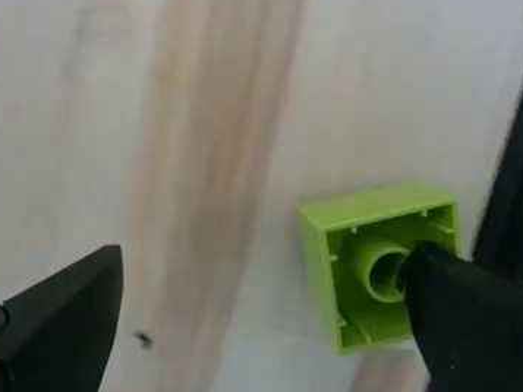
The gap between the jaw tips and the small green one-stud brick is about 1.1 inches.
